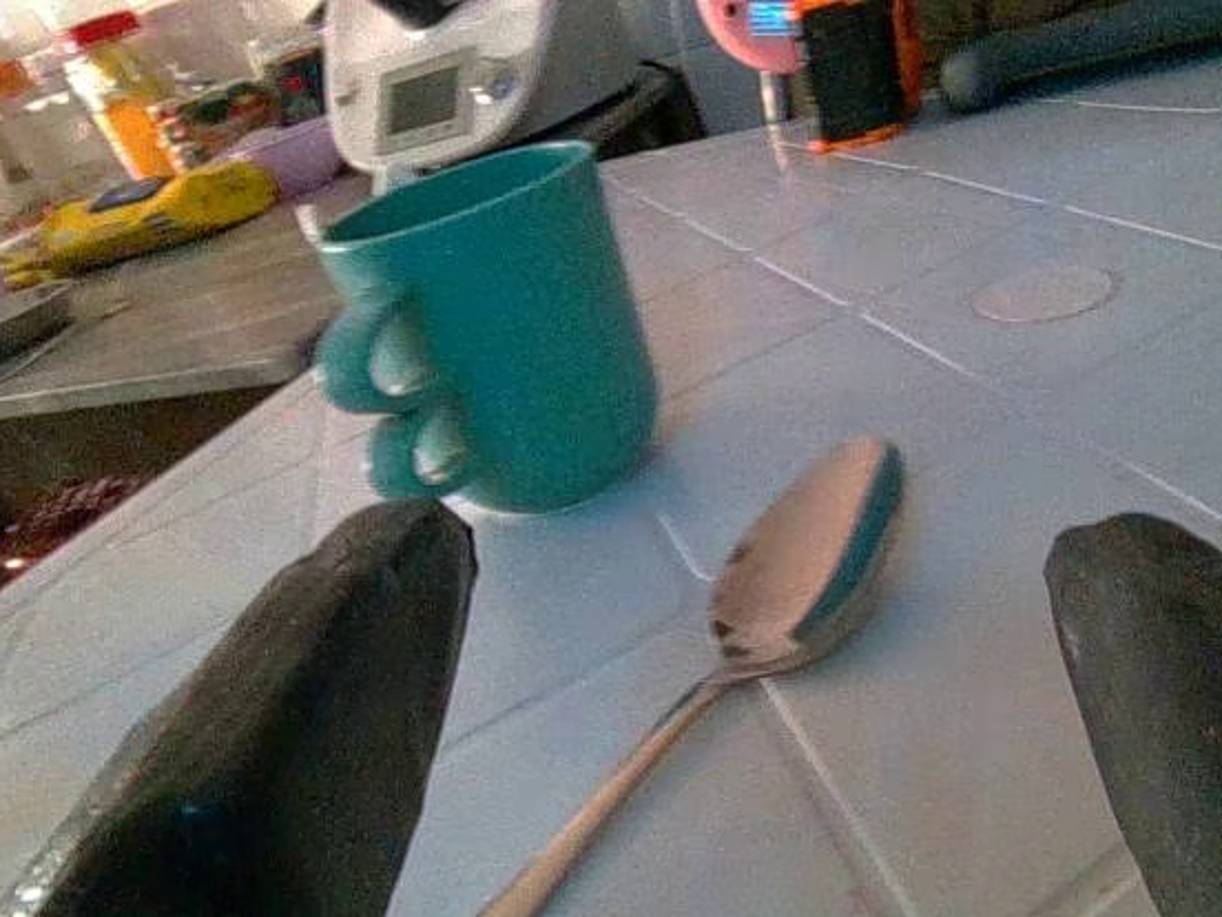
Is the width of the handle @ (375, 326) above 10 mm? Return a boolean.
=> True
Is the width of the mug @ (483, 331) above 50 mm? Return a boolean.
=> True
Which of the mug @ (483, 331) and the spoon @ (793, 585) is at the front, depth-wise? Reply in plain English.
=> Of the spoon @ (793, 585) and the mug @ (483, 331), the one nearer the lens is the spoon.
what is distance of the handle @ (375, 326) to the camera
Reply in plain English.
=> The range from the camera to the handle @ (375, 326) is 21.4 cm.
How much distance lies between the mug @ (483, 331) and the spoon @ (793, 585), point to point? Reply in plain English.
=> The Euclidean distance from the mug @ (483, 331) to the spoon @ (793, 585) measures 10.2 cm.
